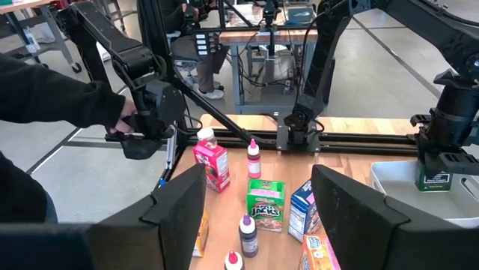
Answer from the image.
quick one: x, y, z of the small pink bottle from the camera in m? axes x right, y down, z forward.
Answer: (0.037, 0.038, 0.606)
